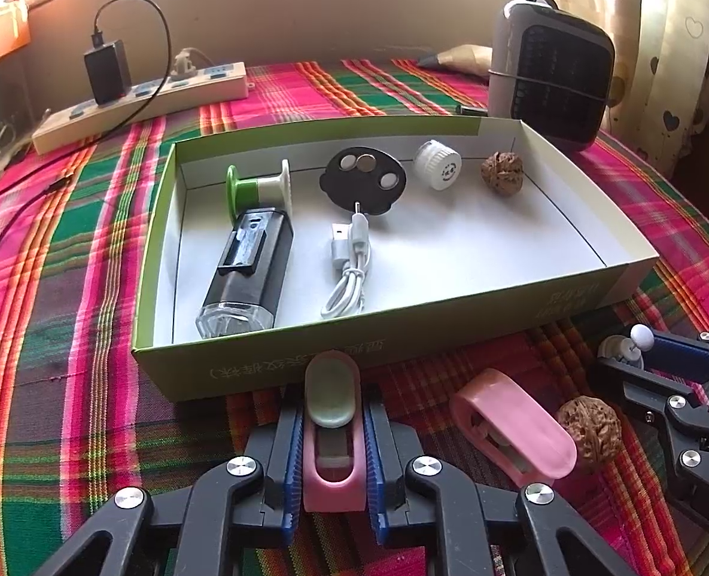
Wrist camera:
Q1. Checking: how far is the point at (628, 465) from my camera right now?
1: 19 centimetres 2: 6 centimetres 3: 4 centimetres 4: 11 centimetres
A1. 4: 11 centimetres

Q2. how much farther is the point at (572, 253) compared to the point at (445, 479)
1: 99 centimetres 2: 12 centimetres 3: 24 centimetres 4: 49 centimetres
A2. 2: 12 centimetres

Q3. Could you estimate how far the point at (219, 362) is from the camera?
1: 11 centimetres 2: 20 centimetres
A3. 1: 11 centimetres

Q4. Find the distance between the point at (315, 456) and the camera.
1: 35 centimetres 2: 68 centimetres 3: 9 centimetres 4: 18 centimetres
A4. 3: 9 centimetres

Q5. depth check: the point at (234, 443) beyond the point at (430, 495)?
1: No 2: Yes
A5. 2: Yes

